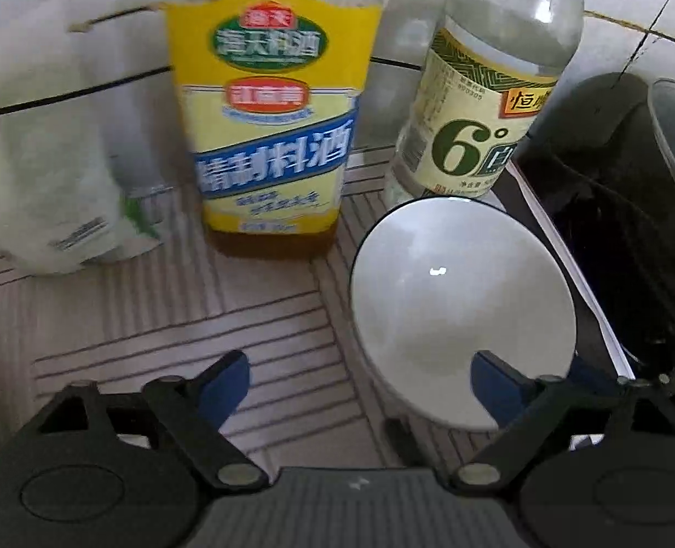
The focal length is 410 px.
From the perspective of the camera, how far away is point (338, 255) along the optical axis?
23.0cm

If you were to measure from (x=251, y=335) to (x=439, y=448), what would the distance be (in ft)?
0.35

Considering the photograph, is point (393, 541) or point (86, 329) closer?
point (393, 541)

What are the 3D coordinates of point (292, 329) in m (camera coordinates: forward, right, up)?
(0.202, -0.023, -0.028)

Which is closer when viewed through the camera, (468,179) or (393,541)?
(393,541)

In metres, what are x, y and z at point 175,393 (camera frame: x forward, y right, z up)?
(0.090, -0.040, -0.029)

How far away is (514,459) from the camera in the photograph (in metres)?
0.06

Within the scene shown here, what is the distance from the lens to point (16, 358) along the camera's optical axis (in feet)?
0.55

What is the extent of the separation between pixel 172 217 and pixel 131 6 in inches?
5.09

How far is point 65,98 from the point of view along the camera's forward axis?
13.5 centimetres

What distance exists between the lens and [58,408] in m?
0.08

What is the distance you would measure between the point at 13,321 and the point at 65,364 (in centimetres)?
5.1

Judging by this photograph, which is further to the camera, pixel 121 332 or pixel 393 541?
pixel 121 332

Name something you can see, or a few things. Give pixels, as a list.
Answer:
- white bowl [461,306]
- yellow-labelled cooking wine bottle [270,141]

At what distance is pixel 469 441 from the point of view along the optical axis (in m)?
0.18

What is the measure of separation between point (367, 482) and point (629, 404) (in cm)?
6.5

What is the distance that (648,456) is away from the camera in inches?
2.11

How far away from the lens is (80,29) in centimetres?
11.4
